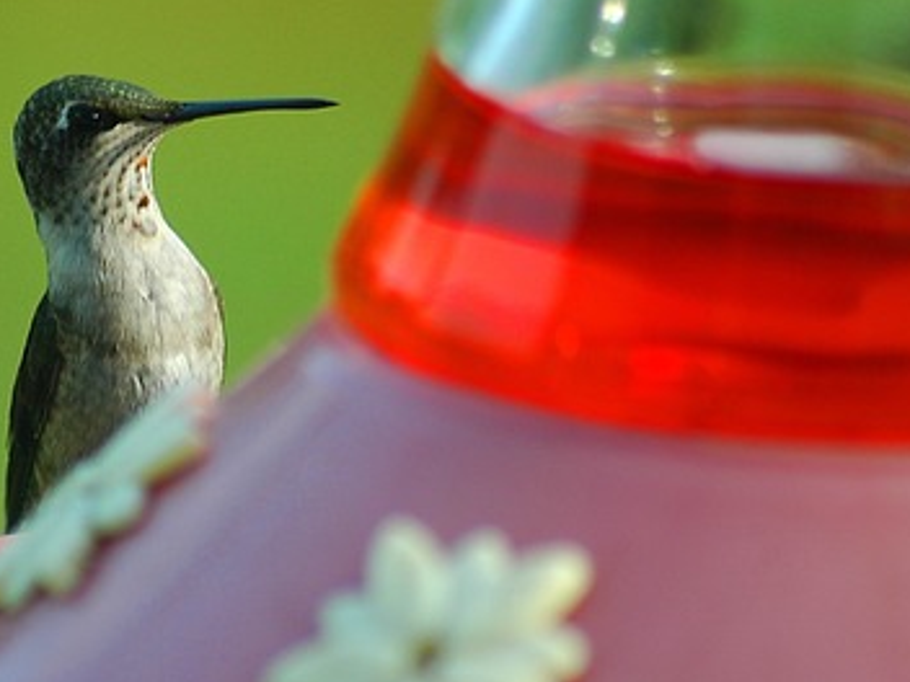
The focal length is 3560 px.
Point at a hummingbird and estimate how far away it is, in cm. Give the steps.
Location: (107, 277)
Edges: (14, 525), (133, 86)
Apparent span = sqrt((133 - 14)**2 + (525 - 86)**2) = 455 px
Real span ~ 4.6 cm
Depth = focal length * real span / apparent span = 3560 * 4.6 / 455 = 36.0 cm
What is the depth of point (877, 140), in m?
0.18
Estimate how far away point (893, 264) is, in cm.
17.5
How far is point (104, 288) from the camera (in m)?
0.36
